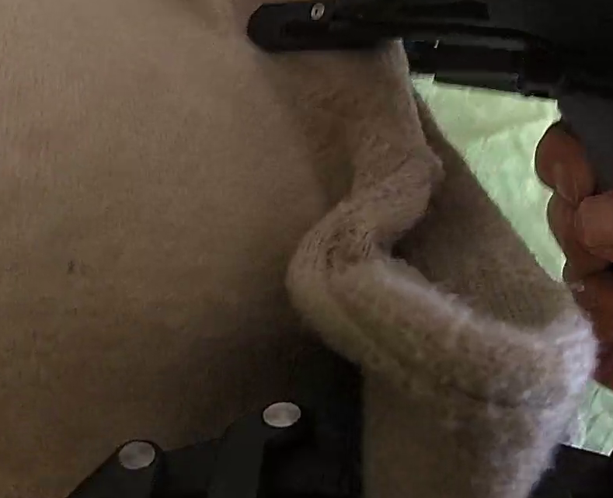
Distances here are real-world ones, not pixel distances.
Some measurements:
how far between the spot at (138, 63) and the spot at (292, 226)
7.1 cm
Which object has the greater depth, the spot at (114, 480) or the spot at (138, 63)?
the spot at (138, 63)
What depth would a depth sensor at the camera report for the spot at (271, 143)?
14.1 cm
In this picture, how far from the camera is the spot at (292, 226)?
13.5 cm
